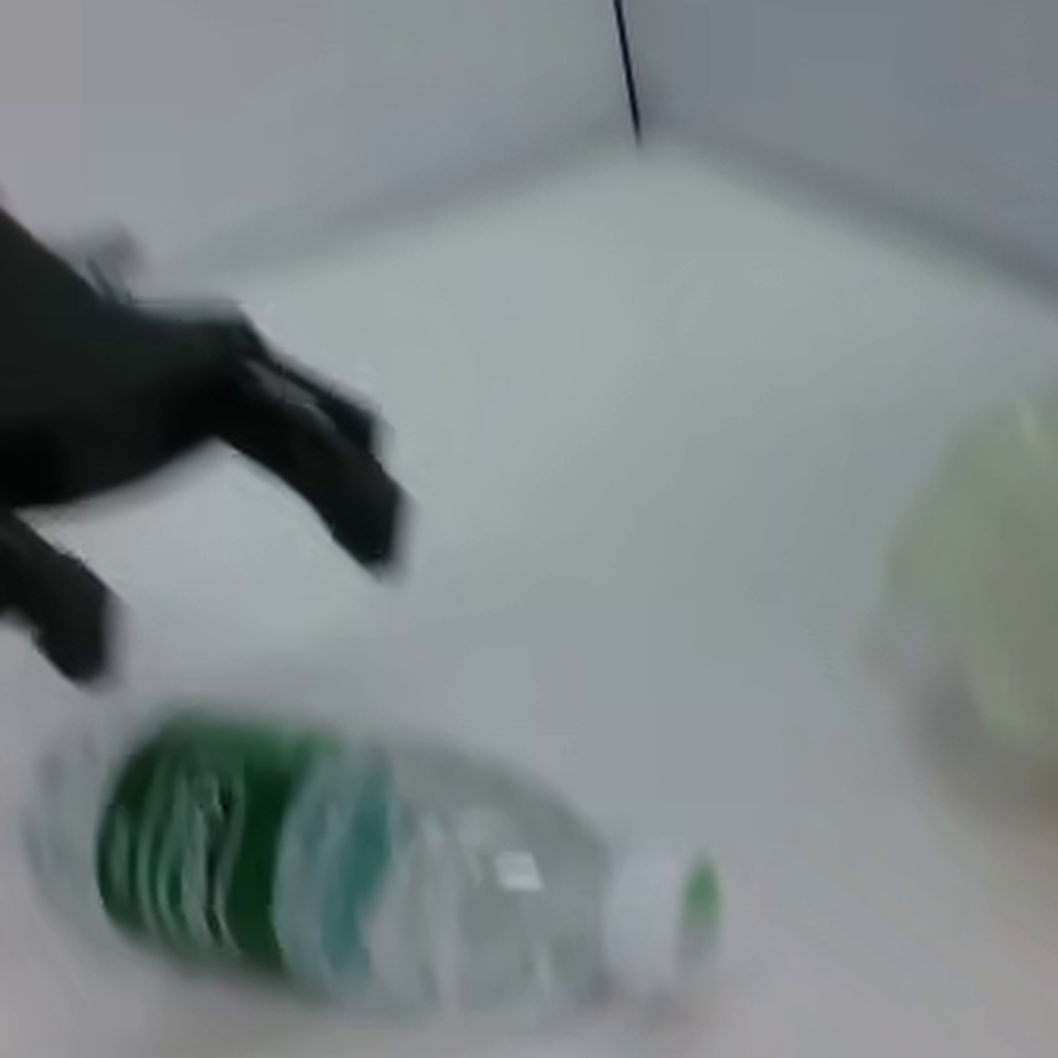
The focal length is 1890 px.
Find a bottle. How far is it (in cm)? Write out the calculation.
Location: (370, 871)
Edge pixels: (353, 1003), (394, 743)
Size in the image = sqrt((394 - 353)**2 + (1003 - 743)**2) = 263 px
Real size ~ 6.2 cm
Distance from the camera = focal length * real size / size in the image = 1890 * 6.2 / 263 = 44.6 cm
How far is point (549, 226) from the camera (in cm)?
95.8
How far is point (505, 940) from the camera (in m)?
0.446
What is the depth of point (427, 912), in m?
0.446
